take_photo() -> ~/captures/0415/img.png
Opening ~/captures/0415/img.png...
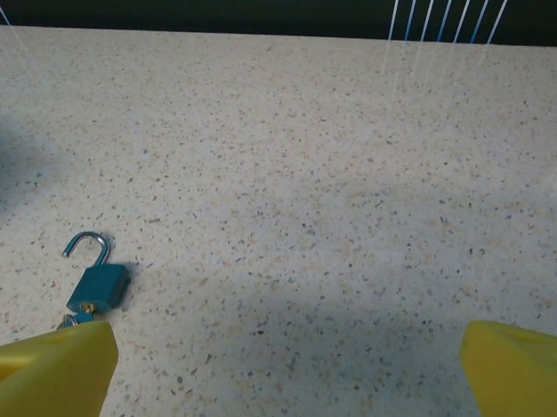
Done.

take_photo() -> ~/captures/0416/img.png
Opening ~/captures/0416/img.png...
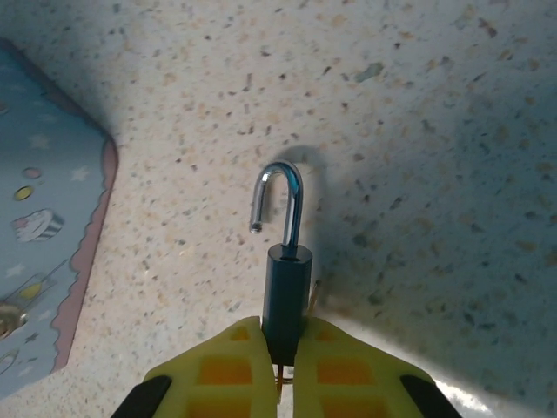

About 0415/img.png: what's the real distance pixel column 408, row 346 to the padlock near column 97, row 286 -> 162 millimetres
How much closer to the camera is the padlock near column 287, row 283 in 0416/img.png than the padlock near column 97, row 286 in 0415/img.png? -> 100 millimetres
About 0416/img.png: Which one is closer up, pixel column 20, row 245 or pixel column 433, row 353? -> Pixel column 433, row 353
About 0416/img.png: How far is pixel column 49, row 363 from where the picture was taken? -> 199 millimetres
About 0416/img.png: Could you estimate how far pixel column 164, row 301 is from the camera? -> 149 millimetres
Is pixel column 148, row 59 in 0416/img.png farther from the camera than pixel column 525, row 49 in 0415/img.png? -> No
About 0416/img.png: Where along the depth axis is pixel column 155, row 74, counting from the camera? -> 128 millimetres
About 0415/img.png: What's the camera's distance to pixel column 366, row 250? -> 206 millimetres
